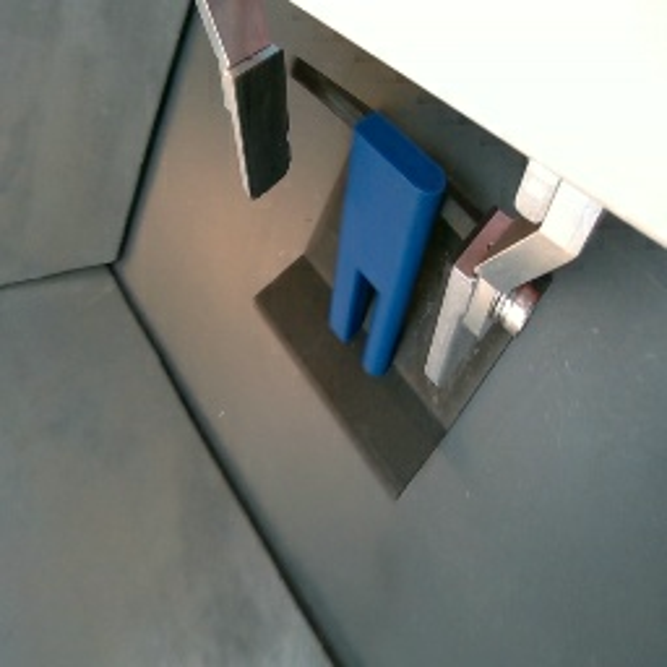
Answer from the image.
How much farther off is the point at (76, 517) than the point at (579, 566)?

Depth difference is 114 mm.

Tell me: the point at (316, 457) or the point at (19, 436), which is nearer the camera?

The nearer one is the point at (316, 457).

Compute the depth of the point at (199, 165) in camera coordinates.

Estimated at 316 mm.

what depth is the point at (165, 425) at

331 mm.

